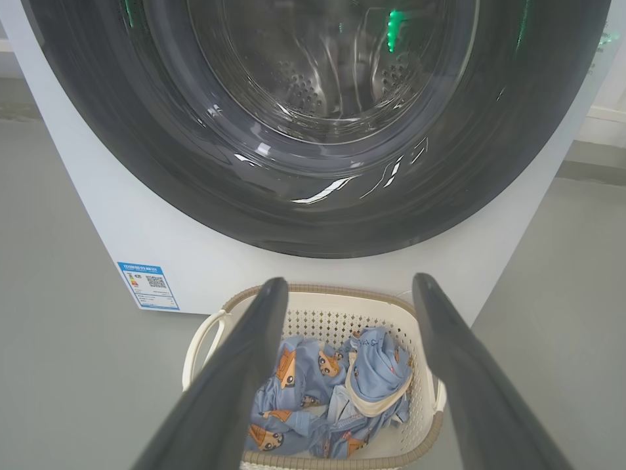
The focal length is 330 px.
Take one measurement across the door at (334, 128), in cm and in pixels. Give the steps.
Physical size ≈ 43.9 cm
Opposite edges: (90, 128), (556, 128)
Size in the image = 556 - 90 = 466 px
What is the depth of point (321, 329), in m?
0.513
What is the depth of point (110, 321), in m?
0.527
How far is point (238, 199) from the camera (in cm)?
35.7
